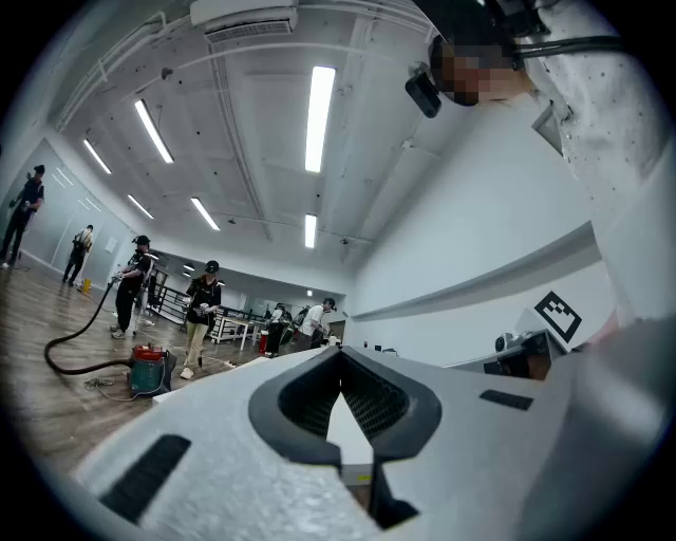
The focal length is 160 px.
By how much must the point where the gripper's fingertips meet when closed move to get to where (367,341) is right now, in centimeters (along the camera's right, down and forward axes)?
(56.0, 143.6, 293.5)

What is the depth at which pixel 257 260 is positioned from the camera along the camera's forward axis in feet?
16.131

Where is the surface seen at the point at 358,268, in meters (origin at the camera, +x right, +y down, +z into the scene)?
(0.591, 0.008, 4.789)

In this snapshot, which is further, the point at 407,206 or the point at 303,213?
the point at 303,213

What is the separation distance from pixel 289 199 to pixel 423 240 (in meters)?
2.950

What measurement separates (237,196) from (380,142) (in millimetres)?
3649

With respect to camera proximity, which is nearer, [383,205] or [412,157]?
[412,157]

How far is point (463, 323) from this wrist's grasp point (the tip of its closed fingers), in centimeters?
162.3

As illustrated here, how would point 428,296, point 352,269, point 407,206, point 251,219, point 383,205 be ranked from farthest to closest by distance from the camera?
point 352,269, point 251,219, point 383,205, point 407,206, point 428,296

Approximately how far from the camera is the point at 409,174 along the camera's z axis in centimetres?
211.9

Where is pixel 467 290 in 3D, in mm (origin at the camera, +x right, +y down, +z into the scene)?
(1183, 198, 1234)

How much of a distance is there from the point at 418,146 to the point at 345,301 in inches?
170.06

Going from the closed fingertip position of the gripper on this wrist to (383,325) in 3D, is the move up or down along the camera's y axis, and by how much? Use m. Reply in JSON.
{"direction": "down", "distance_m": 0.996}

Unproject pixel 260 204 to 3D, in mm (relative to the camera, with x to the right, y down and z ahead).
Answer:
(-1934, -1582, 3540)

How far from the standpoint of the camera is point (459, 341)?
46.00 inches

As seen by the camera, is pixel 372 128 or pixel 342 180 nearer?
pixel 372 128

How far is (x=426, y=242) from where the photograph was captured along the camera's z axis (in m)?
1.797

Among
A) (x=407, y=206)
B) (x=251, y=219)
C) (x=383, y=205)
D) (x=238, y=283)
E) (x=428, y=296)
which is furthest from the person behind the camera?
(x=238, y=283)

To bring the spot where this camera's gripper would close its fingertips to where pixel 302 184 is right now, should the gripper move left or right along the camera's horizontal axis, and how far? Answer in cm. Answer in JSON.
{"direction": "left", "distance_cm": 74.7}

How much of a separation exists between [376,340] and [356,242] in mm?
2402

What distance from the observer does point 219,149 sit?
227.9 cm

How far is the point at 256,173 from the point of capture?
2.729 meters

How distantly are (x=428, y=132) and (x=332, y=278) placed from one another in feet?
14.416

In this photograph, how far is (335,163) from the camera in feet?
7.349

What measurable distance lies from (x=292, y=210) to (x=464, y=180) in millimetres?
3558

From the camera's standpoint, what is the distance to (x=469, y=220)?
3.811ft

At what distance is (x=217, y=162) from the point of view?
2563mm
